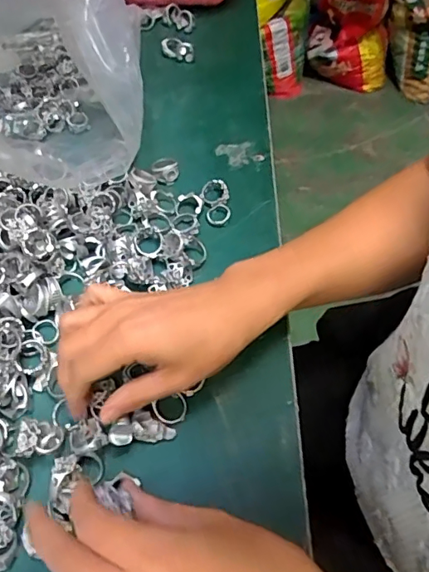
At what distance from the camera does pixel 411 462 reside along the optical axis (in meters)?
0.278

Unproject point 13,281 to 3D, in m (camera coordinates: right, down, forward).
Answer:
(-0.151, -0.004, 0.359)

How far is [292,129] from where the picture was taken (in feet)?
5.140

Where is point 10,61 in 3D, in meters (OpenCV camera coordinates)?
(-0.244, -0.268, 0.565)

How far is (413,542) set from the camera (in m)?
0.291

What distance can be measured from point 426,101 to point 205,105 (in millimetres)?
1418

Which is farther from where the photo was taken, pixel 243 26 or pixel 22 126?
pixel 243 26

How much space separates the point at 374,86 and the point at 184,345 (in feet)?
5.718

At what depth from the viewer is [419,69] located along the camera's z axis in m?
1.682

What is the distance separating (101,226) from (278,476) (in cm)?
23.0

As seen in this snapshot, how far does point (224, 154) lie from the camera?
48.2cm

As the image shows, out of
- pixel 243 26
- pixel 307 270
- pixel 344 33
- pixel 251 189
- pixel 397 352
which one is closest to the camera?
pixel 397 352

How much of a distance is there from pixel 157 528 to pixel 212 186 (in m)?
0.308

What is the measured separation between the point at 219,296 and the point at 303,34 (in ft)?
5.375

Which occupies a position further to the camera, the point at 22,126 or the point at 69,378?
the point at 22,126

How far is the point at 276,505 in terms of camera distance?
0.309m

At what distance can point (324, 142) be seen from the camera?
1.568m

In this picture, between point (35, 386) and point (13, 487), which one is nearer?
point (13, 487)

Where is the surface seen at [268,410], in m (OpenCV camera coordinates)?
(0.035, 0.083, 0.341)

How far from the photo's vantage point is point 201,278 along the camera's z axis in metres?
0.406

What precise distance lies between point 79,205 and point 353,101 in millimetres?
1520

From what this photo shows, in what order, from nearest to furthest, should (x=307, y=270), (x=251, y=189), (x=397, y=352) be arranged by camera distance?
(x=397, y=352) < (x=307, y=270) < (x=251, y=189)

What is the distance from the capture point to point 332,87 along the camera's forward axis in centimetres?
177.8
